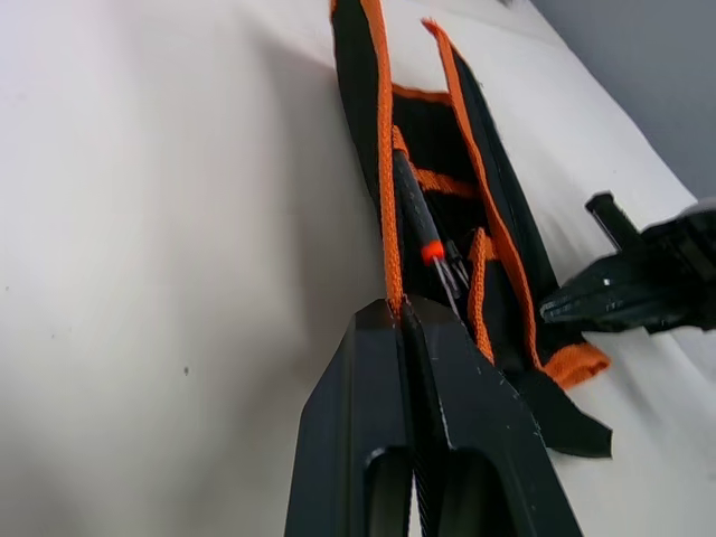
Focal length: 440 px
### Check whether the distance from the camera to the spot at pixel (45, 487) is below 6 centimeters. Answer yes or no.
no

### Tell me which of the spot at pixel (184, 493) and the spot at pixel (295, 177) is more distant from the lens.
the spot at pixel (295, 177)

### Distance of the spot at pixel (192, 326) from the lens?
11.8 centimeters

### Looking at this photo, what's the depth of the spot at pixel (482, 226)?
19.5 centimeters

